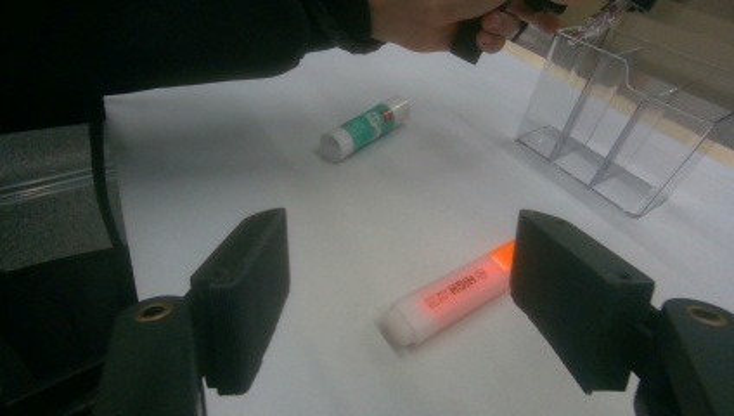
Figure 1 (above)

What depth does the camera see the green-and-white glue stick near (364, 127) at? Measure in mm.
roughly 317 millimeters
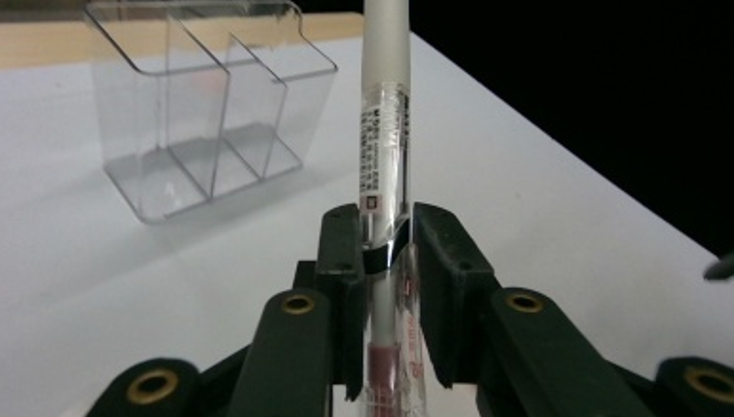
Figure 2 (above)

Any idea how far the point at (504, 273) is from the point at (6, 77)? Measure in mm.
roughly 384 millimeters
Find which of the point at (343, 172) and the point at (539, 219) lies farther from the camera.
the point at (539, 219)
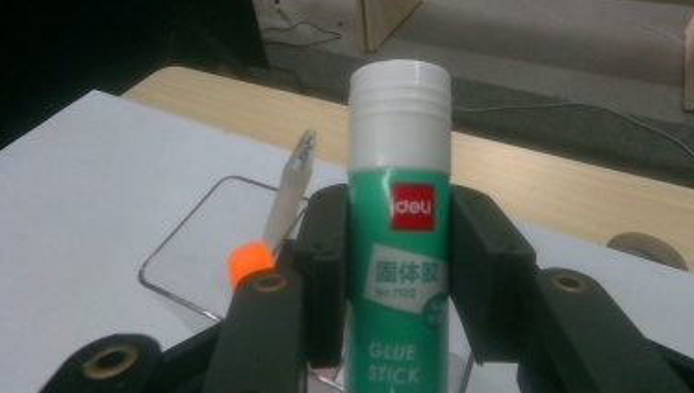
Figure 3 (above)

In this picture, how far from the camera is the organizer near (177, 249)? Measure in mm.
roughly 174 millimeters
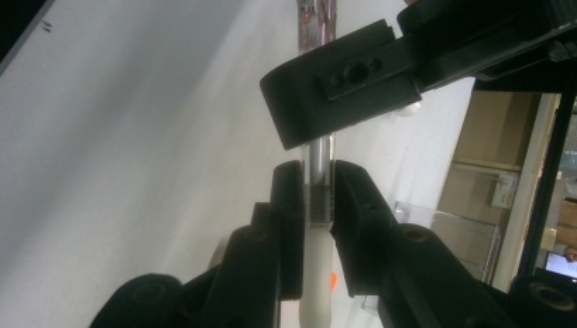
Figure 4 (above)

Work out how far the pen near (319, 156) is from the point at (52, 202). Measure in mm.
roughly 96 millimeters
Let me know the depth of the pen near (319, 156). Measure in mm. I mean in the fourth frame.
roughly 85 millimeters
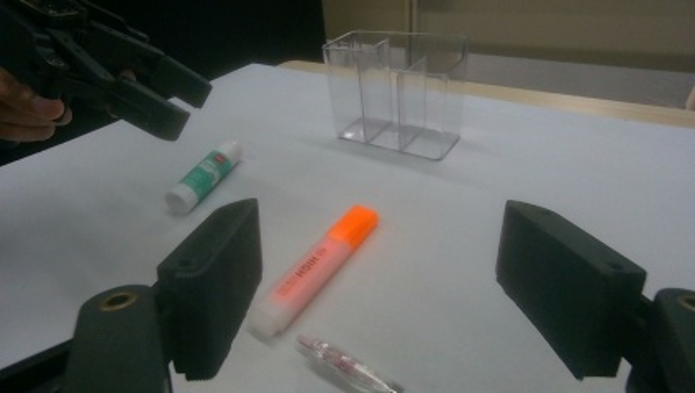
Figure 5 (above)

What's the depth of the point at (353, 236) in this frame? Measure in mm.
roughly 259 millimeters
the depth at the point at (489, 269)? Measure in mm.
roughly 237 millimeters
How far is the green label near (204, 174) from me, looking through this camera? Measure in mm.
roughly 336 millimeters
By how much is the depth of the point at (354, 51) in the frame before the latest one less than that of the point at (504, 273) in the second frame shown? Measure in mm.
252 millimeters
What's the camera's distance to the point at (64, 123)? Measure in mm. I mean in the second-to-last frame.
roughly 106 millimeters
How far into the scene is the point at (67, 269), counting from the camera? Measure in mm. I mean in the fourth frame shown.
roughly 115 millimeters
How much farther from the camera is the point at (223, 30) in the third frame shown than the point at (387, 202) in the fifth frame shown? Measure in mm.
1049 millimeters
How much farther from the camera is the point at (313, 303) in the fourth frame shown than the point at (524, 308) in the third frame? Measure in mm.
26 millimeters
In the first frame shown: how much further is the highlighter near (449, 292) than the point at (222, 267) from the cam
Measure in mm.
roughly 139 millimeters
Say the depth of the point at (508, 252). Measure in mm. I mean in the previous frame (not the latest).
roughly 1320 millimeters
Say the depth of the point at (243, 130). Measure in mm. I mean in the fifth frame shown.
roughly 451 millimeters
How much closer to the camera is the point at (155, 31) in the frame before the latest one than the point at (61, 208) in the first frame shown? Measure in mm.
1012 millimeters
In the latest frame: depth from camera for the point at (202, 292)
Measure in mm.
roughly 65 millimeters
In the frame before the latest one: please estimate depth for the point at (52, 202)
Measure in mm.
roughly 108 millimeters
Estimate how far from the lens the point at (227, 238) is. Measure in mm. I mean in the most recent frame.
roughly 76 millimeters
